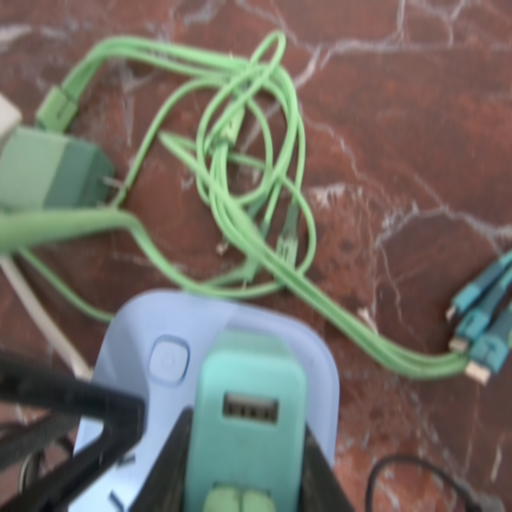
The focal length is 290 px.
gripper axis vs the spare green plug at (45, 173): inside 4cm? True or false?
false
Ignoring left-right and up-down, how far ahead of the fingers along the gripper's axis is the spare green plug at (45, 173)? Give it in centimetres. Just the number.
8.4
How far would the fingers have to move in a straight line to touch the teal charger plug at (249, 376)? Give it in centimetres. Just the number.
3.7
